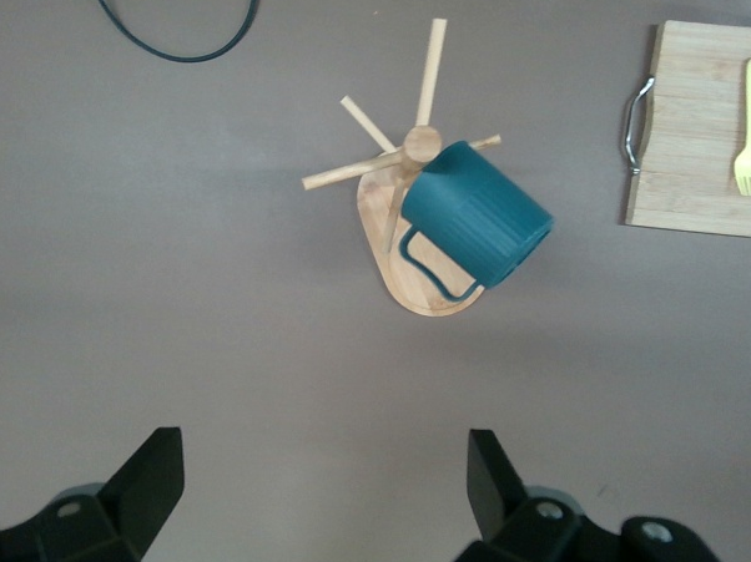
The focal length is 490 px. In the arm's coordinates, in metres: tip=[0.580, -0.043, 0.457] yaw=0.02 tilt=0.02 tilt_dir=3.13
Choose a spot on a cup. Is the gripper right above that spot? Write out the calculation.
Cup: at (480, 219)
Spot straight below the gripper: (357, 292)
Gap right in the picture ≈ 0.098 m
Gap up in the picture ≈ 0.084 m
Picture right, in the arm's axes = (cos(yaw), sin(yaw)) = (cos(0.02), sin(0.02)) = (1.000, 0.020)
Picture up, in the arm's axes = (-sin(yaw), cos(yaw)) = (-0.020, 1.000)
Move = gap right · picture right + gap up · picture up = 0.098 · (1.000, 0.020) + 0.084 · (-0.020, 1.000) = (0.096, 0.086) m
Goal = tip + move = (0.580, -0.043) + (0.096, 0.086) = (0.676, 0.043) m
Length of the move = √(0.096² + 0.086²) = 0.129 m
Lined up (within 0.02 m)? 0.129 ≥ 0.02, so no
